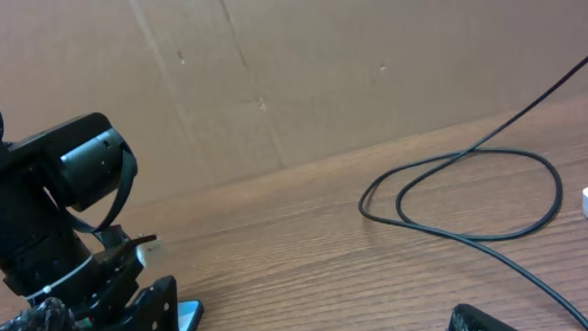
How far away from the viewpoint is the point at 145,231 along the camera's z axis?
0.621 m

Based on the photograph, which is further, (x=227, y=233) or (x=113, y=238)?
(x=227, y=233)

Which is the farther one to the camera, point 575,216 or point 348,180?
point 348,180

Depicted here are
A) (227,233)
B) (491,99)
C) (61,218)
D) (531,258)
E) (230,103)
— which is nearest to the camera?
(61,218)

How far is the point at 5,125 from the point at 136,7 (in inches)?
15.30

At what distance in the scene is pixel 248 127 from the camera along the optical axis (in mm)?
641

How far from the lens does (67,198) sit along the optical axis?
28.5cm

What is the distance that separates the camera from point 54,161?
0.907 ft

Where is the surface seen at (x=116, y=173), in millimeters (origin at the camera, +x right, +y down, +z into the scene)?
(-148, 6, 307)

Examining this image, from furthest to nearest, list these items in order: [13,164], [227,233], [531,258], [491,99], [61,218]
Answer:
[491,99] > [227,233] > [531,258] > [61,218] > [13,164]

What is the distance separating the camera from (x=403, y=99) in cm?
58.7

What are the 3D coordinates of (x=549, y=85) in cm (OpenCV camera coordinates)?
(34.5, -10.8, 55.0)

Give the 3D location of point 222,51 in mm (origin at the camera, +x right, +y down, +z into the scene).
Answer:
(-112, -177, 596)

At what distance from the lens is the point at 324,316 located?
0.336 metres

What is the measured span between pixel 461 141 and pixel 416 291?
0.278 meters

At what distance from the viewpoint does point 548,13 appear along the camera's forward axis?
0.516m

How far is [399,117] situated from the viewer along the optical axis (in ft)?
1.964

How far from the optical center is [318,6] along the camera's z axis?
0.551 meters

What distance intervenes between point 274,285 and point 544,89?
1.497 ft

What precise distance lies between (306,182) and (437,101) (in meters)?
0.225

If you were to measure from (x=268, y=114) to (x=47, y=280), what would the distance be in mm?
423

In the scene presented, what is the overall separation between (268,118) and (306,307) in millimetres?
352

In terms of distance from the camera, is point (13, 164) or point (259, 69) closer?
point (13, 164)
